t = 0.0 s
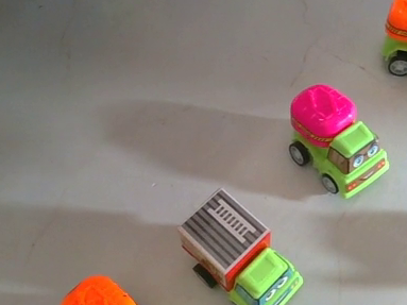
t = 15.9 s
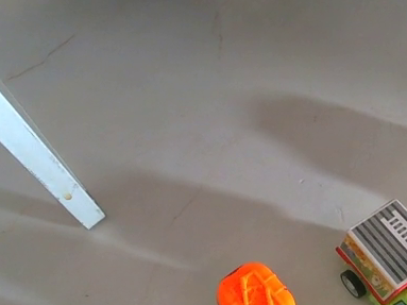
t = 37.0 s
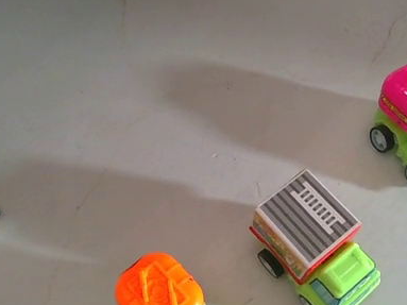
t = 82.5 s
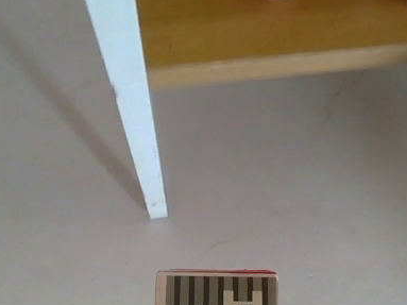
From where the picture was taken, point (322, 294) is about 268 millimetres away.
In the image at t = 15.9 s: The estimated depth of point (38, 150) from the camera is 166 millimetres.
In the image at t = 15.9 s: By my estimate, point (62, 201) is 190 millimetres from the camera.
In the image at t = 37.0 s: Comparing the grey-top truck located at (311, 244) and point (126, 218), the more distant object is point (126, 218).
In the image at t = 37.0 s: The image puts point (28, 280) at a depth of 180 millimetres.
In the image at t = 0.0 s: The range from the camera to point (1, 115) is 265 millimetres.
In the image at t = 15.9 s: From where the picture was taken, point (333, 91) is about 248 millimetres away.
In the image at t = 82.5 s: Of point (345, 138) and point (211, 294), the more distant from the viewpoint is point (345, 138).
